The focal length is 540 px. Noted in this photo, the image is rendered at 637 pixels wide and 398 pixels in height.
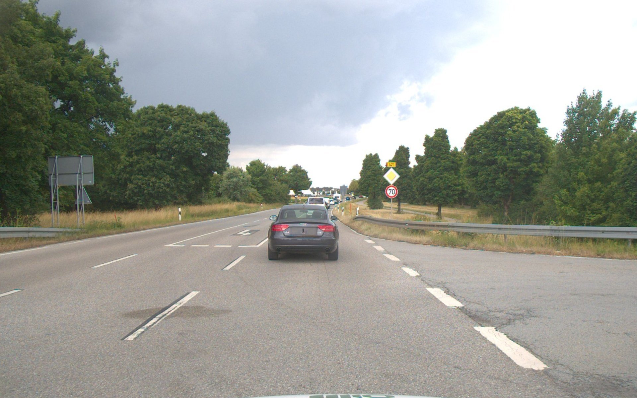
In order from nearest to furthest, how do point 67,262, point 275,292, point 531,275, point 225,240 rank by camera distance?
point 275,292, point 531,275, point 67,262, point 225,240

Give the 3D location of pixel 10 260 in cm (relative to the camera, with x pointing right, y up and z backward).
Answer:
(-779, -152, -1332)

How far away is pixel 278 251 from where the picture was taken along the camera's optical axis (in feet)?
42.4

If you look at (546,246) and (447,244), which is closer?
(546,246)

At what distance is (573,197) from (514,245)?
22253 millimetres

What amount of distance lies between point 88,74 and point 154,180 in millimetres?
18012

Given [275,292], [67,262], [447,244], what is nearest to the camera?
[275,292]

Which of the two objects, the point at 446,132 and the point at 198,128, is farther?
the point at 446,132

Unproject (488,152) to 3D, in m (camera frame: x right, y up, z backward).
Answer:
(13.91, 3.51, -45.24)

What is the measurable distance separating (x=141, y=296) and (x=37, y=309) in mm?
1584

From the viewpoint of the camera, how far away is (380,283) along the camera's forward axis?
10.0 metres

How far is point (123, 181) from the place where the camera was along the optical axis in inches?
1960

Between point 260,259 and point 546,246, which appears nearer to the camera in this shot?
point 260,259

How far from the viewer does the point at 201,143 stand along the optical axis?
49986mm

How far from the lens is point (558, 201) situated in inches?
1375

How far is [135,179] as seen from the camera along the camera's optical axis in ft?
160

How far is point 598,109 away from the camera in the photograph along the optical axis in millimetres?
35624

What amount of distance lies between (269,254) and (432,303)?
7790 mm

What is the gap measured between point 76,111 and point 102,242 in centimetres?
1735

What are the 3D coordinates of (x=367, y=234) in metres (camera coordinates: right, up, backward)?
(1.99, -1.68, -24.13)

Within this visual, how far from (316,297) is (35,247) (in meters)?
12.0

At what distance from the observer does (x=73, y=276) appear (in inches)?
416

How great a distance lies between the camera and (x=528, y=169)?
141 feet
